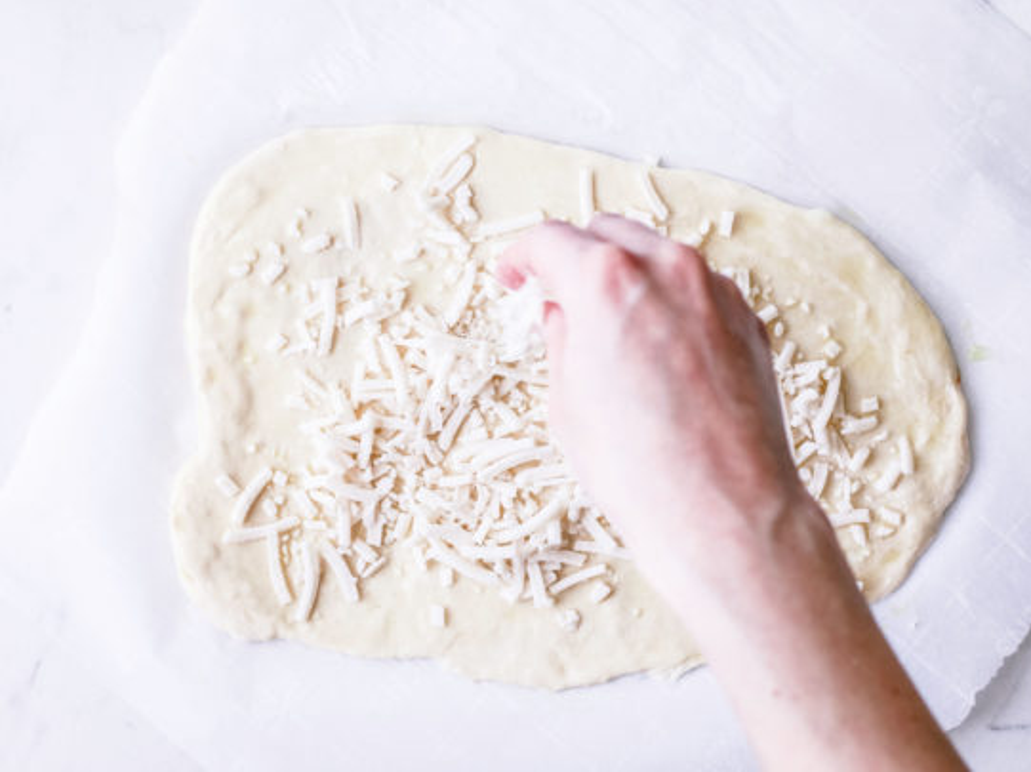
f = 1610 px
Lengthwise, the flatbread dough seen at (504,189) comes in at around 31.2 cm.
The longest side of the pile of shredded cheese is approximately 27.3 cm.
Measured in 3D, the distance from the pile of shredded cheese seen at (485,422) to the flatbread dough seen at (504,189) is 9.7 cm.
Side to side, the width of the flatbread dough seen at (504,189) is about 22.1 cm.
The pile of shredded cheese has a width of 19.1 cm.
